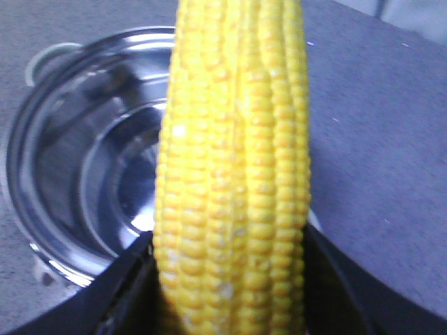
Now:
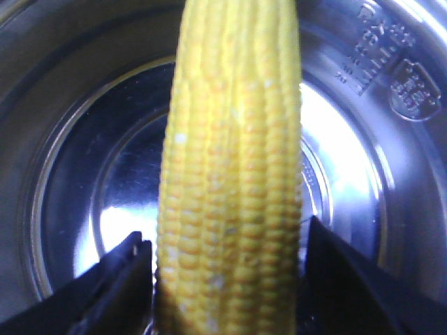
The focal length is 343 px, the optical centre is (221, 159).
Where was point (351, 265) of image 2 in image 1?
on the gripper
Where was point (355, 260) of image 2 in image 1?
on the gripper
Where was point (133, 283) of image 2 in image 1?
on the gripper
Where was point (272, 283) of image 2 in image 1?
moved
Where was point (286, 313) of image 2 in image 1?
moved
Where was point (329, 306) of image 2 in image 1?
on the gripper
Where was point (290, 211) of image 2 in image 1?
moved
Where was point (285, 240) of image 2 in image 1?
moved
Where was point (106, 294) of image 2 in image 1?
on the gripper
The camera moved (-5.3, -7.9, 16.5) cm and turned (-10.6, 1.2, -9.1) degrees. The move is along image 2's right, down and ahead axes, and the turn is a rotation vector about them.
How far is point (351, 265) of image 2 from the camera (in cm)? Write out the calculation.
Same point in image 1: it moves with the camera, so can't triangulate
Depth: about 8.7 cm
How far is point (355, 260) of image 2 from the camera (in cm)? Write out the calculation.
Same point in image 1: it moves with the camera, so can't triangulate
Depth: about 8.8 cm
